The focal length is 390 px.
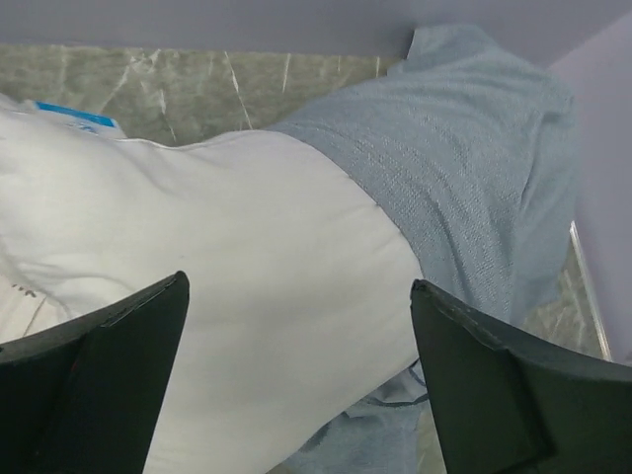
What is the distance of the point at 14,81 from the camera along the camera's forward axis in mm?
430

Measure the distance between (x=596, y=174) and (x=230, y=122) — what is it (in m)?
0.655

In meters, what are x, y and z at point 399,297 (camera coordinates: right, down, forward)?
(0.067, 0.046, 0.304)

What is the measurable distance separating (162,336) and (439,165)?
27.0cm

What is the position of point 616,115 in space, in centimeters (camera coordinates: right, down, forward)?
(51.9, -21.4, 65.6)

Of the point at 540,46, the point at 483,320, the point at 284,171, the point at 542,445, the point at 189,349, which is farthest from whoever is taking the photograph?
the point at 540,46

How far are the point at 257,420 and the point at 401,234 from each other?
0.174 meters

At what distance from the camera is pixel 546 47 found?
0.687 m

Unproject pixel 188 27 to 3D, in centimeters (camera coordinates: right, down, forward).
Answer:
(-15.6, -26.2, 47.3)

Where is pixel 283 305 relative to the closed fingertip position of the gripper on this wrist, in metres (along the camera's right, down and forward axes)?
(-0.014, 0.026, 0.108)

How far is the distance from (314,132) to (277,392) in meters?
0.196

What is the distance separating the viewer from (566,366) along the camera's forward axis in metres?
0.068

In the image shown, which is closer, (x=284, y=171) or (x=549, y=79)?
(x=284, y=171)

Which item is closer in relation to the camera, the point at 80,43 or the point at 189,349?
the point at 189,349

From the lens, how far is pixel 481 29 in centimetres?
60.0

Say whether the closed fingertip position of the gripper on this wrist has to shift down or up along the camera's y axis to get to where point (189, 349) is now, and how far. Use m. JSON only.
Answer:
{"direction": "down", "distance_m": 0.049}

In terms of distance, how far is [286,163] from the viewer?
0.274m

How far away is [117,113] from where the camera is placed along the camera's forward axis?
0.462 meters

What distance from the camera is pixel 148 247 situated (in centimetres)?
21.2

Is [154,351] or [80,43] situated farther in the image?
[80,43]

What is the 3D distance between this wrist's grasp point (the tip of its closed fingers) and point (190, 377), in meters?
0.134

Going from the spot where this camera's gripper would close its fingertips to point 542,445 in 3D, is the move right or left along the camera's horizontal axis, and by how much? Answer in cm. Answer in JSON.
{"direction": "right", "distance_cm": 4.5}

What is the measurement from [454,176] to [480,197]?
3.3 cm

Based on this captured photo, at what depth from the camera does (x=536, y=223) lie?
39.8 cm

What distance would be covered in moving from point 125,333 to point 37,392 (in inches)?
1.26

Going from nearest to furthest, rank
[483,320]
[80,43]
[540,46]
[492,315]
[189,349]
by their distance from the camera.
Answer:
[483,320] → [189,349] → [492,315] → [80,43] → [540,46]

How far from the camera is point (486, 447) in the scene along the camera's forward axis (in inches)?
3.33
